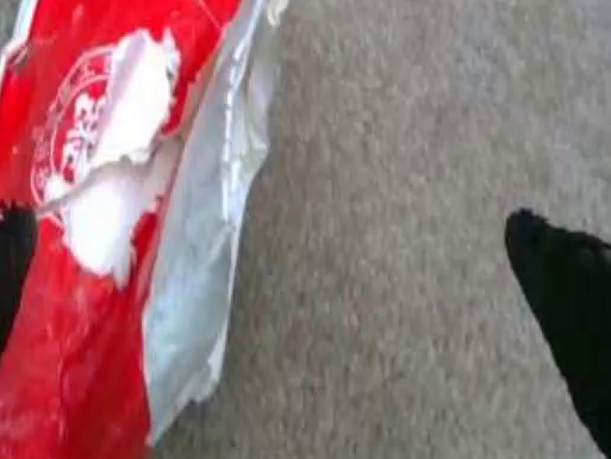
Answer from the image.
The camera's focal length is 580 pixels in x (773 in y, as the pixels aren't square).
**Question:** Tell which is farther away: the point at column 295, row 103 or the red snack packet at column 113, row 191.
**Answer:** The point at column 295, row 103.

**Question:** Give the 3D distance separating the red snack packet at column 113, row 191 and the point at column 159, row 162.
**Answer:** Approximately 12 millimeters.

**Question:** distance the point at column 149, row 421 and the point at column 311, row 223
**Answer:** Approximately 99 millimeters.

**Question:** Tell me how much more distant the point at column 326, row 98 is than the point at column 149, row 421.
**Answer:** Approximately 102 millimeters.

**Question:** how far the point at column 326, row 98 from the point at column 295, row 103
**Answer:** Approximately 13 millimeters.

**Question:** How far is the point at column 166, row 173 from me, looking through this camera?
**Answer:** Approximately 137 millimeters.

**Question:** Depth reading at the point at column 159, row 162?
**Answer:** Approximately 137 millimeters.

